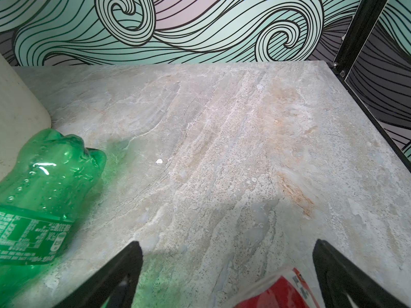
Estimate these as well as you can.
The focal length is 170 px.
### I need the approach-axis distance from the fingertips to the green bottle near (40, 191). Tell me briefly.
Roughly 49 mm ahead of the tips.

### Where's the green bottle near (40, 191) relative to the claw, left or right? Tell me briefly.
Left, no doubt.

